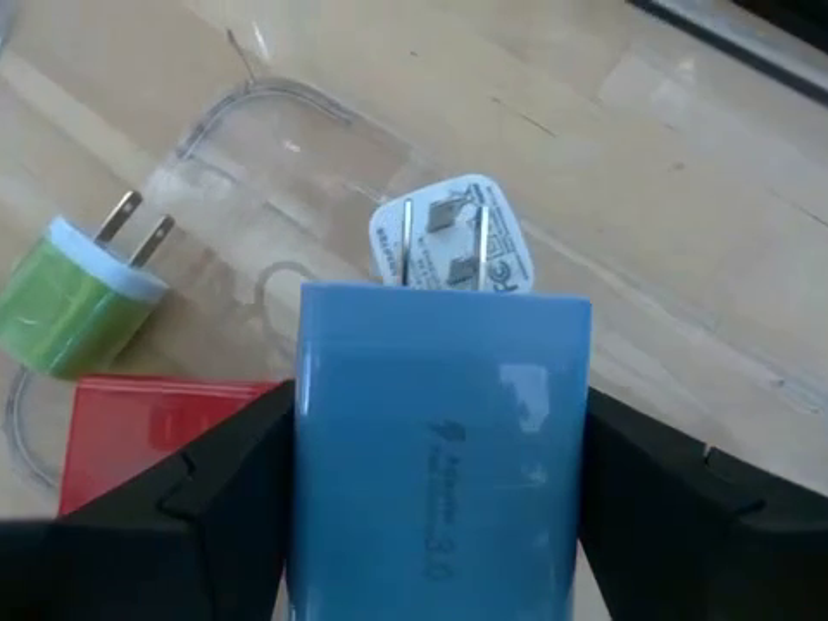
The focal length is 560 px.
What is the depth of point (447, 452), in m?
0.081
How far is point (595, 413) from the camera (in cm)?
8.7
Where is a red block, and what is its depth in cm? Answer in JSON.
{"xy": [150, 439], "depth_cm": 13.6}
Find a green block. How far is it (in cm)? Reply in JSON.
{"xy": [73, 302], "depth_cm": 14.0}
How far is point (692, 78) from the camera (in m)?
0.170
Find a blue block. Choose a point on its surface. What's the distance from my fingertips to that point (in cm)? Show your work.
Where the fingertips would meet: at (435, 402), depth ~ 10.9 cm
Blue block: at (439, 451), depth ~ 8.1 cm
Ahead = object depth - fingertip depth = 8.1 - 10.9 = -2.8 cm
Right of the fingertips ~ -0.2 cm
Down from the fingertips ~ 0.2 cm
Distance = sqrt(ahead**2 + right**2 + down**2) = sqrt((-2.8)**2 + (-0.2)**2 + 0.2**2) = 2.8 cm
